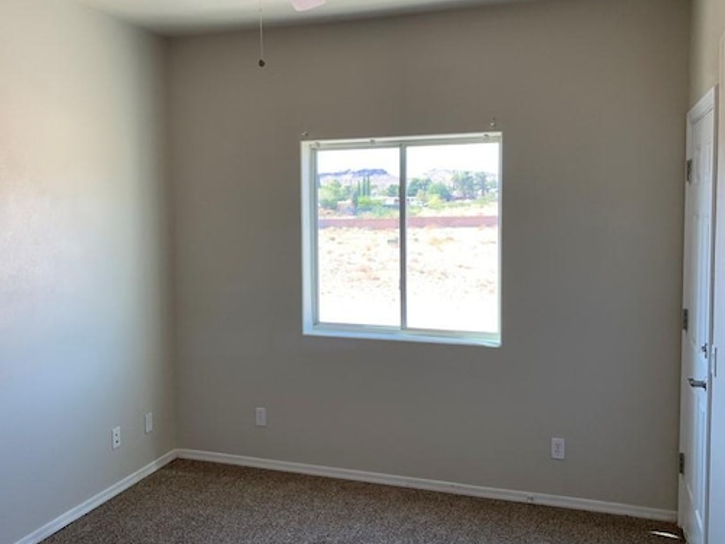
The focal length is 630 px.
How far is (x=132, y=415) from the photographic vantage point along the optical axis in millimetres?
3834

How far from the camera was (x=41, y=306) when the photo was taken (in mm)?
3144

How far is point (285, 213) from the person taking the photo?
12.7ft

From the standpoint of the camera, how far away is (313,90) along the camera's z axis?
3770 mm

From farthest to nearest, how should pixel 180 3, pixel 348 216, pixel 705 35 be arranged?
1. pixel 348 216
2. pixel 180 3
3. pixel 705 35

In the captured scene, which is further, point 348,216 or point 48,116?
point 348,216

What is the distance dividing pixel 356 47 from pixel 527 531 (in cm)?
279

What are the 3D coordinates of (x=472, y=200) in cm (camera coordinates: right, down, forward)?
(63, -41, 367)

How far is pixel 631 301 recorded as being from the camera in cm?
333

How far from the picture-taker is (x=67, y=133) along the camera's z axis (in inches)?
129

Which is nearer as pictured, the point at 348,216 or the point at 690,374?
the point at 690,374

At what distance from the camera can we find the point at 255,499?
3.59 metres

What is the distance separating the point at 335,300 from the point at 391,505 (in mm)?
1255

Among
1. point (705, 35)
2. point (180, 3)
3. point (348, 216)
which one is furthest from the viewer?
point (348, 216)

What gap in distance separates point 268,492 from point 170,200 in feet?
6.32

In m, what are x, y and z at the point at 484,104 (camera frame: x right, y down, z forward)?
(0.67, -0.92, 3.49)

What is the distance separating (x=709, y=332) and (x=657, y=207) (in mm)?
993

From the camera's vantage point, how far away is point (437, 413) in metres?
3.71

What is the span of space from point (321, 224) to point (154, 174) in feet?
3.64

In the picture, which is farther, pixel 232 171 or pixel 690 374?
pixel 232 171

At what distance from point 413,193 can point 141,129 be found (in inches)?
67.3

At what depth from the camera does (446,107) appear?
3553 millimetres

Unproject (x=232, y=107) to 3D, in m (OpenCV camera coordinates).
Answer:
(-0.82, -1.03, 3.93)
